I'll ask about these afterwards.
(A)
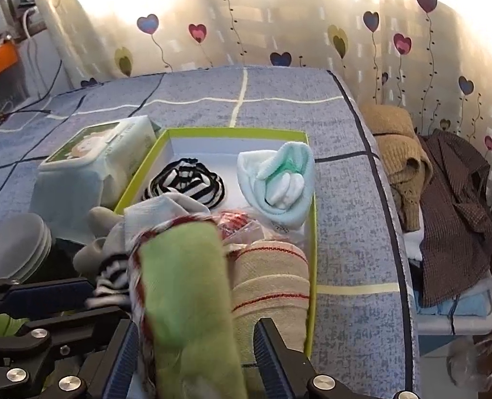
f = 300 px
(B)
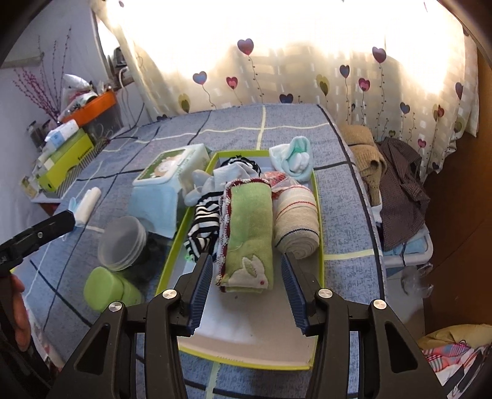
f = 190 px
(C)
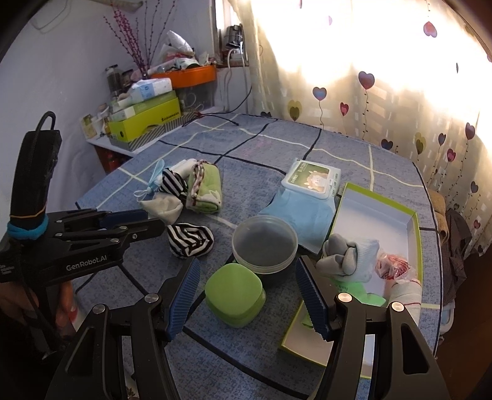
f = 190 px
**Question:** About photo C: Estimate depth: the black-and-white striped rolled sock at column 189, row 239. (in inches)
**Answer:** 9.6 inches

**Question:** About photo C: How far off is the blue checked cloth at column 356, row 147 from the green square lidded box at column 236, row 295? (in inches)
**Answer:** 20.4 inches

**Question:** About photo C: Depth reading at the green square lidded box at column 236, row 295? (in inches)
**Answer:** 6.0 inches

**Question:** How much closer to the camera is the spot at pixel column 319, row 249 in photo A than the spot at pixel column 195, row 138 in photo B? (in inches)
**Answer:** 7.8 inches

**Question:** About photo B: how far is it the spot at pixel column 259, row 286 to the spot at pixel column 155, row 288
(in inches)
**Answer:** 5.2 inches

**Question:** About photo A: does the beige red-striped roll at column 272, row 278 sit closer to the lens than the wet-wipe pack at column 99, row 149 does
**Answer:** Yes

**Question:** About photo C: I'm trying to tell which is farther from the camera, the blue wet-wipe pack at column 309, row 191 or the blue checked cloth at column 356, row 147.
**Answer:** The blue checked cloth

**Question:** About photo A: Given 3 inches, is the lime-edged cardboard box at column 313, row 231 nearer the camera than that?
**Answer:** No

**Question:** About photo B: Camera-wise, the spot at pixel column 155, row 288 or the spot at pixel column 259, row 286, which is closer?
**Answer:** The spot at pixel column 259, row 286

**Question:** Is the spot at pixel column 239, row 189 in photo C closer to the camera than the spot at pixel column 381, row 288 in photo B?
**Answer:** No

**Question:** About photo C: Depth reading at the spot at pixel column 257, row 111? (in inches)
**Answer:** 26.0 inches

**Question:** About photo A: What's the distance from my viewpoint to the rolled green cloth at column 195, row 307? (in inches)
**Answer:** 5.0 inches

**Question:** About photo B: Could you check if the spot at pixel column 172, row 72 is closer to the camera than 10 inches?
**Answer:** No

